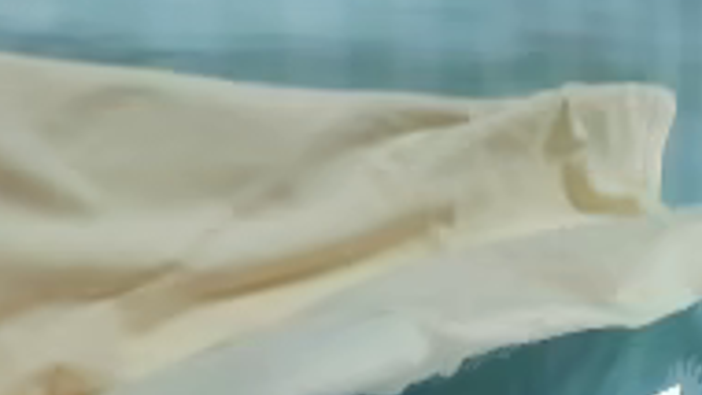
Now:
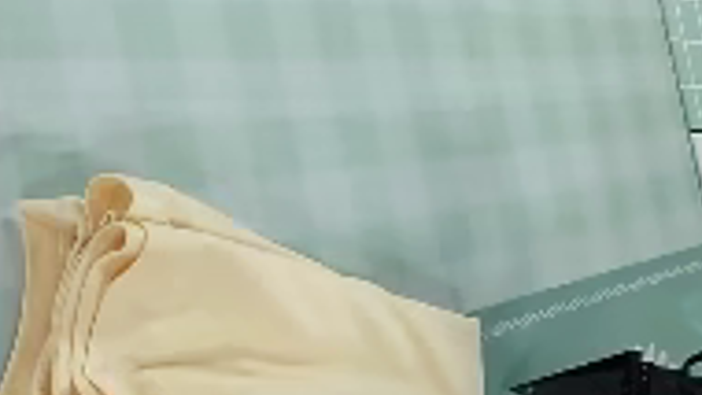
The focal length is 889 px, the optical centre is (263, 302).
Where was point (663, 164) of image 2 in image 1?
out of view
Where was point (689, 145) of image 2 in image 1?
out of view
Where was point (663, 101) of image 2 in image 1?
out of view
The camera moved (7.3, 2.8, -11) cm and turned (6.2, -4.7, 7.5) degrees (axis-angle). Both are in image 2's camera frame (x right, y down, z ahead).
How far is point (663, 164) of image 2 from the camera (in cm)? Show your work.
Match in image 1: out of view, so can't triangulate
Depth by eye ≈ 86.4 cm
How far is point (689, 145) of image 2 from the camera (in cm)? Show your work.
Match in image 1: out of view, so can't triangulate
Depth by eye ≈ 89.9 cm
